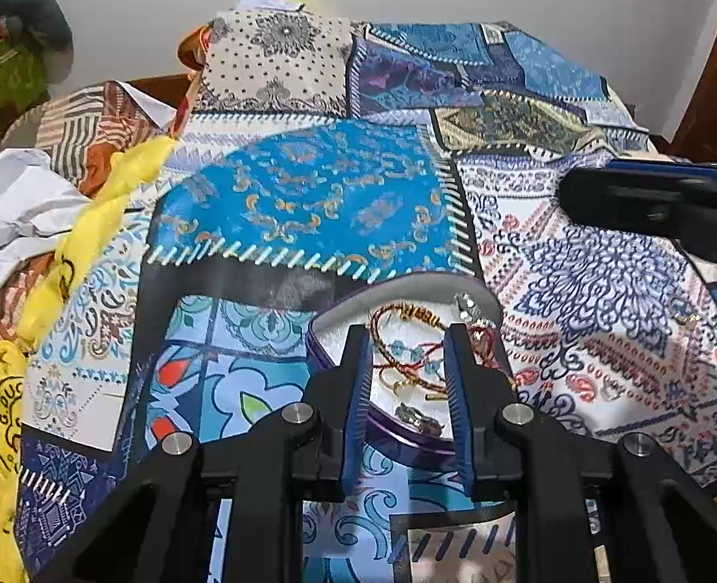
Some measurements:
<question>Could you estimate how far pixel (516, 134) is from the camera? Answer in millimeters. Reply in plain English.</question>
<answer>Maybe 418mm.</answer>
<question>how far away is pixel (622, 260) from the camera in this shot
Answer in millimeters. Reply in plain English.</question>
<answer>Somewhere near 213mm.</answer>
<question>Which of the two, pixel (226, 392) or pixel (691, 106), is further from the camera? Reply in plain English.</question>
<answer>Pixel (691, 106) is the more distant one.</answer>
